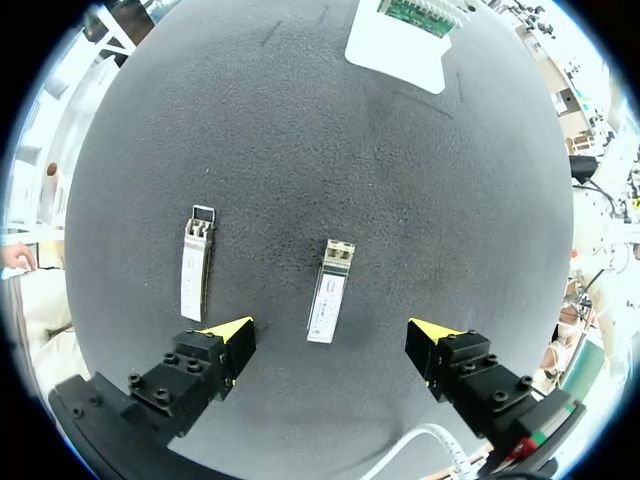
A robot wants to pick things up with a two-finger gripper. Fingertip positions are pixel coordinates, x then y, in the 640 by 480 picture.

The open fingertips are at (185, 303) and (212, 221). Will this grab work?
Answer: No

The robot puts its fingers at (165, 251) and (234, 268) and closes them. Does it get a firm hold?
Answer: Yes

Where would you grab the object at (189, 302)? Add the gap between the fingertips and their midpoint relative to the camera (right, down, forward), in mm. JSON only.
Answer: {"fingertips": [[171, 264], [223, 279]], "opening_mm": 36, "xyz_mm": [-76, 15, 102]}

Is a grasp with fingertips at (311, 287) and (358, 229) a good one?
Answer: No

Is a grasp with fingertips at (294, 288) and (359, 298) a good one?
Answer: Yes

